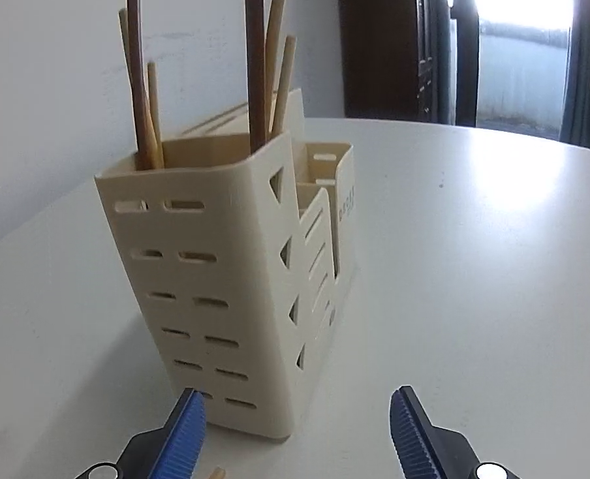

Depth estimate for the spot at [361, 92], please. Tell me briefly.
It's roughly 220.7 cm from the lens.
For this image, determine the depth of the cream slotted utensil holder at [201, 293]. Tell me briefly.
I'd estimate 16.8 cm.
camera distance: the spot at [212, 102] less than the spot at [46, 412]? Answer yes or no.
no
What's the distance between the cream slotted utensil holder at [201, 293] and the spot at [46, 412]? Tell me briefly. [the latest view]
Just about 19.9 cm.
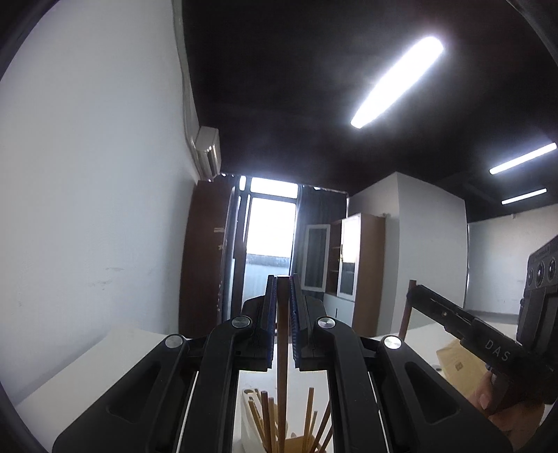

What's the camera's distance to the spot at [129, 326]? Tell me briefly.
Depth: 90.5 cm.
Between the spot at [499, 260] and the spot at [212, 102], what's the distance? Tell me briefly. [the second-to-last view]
Just about 107.7 cm.
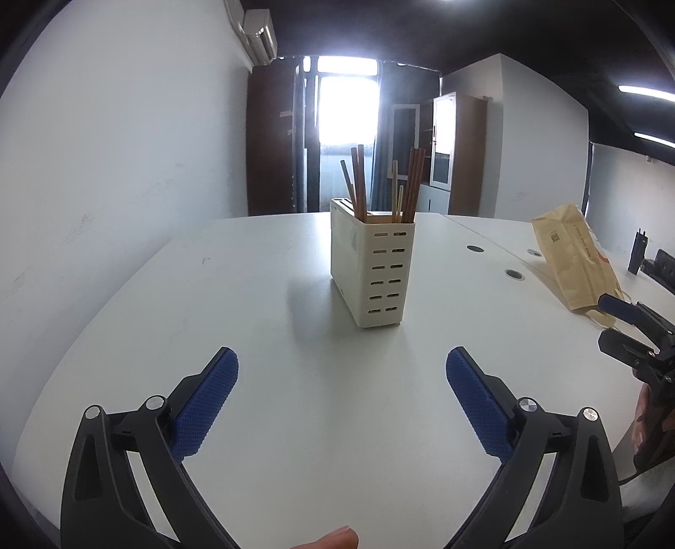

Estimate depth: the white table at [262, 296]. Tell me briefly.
I'd estimate 47.7 cm.
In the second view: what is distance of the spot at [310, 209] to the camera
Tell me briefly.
That's 340.1 cm.
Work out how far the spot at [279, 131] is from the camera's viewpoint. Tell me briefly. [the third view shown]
The camera is 202.2 cm from the spot at [279, 131].
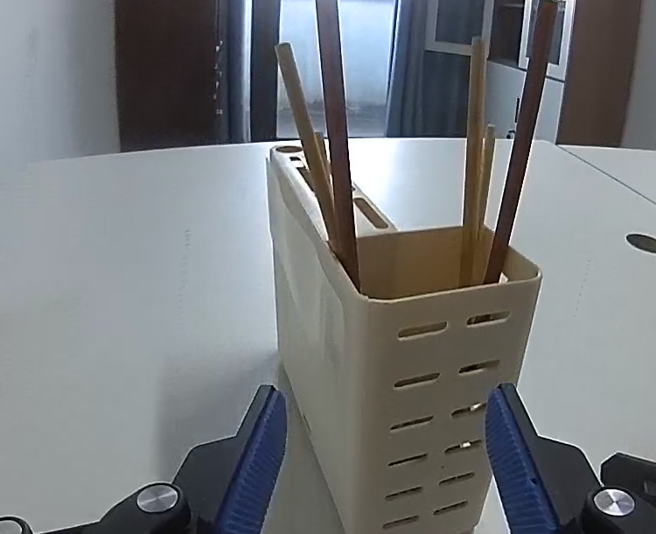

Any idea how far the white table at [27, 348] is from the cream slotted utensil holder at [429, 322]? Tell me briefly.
37.7 cm
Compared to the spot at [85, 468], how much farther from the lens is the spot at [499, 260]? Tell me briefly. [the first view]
The spot at [499, 260] is farther by 16.0 cm.
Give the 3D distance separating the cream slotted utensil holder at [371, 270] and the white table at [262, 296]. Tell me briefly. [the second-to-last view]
They're about 23.6 cm apart.
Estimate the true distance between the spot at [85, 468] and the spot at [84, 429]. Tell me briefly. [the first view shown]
About 3.5 cm.
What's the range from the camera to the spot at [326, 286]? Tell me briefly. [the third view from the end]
I'd estimate 298.8 cm.
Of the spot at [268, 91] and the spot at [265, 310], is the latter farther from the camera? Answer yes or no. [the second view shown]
no
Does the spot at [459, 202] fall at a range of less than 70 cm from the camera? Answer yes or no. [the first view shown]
yes
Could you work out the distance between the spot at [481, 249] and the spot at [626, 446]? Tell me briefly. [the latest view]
About 21.0 cm, straight-line.
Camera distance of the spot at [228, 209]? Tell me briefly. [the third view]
169.7 cm from the camera.
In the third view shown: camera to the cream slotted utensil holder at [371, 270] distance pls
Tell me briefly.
I'd estimate 34.8 cm.
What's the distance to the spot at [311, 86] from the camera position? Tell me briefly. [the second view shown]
It's about 170.4 cm away.
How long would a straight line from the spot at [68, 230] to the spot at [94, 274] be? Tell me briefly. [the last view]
It's about 14.0 cm.
